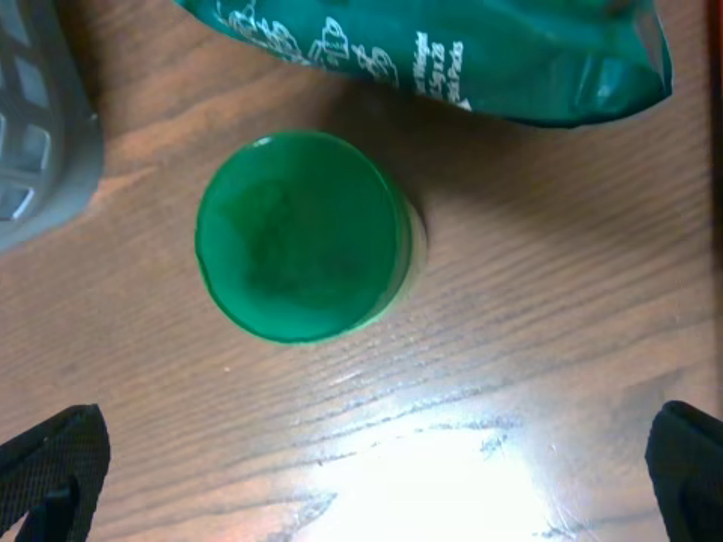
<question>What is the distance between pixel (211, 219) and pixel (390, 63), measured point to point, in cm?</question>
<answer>8.0 centimetres</answer>
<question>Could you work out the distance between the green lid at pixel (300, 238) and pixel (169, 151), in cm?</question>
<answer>13.9 centimetres</answer>
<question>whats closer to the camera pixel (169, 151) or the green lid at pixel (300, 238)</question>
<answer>the green lid at pixel (300, 238)</answer>
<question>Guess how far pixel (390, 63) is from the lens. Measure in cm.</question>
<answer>16.7 centimetres</answer>
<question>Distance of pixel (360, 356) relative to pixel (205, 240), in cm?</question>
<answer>10.2 centimetres</answer>
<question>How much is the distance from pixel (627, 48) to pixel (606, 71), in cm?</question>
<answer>0.9 centimetres</answer>
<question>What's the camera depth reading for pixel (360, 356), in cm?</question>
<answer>22.9 centimetres</answer>
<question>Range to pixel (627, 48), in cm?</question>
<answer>14.0 centimetres</answer>
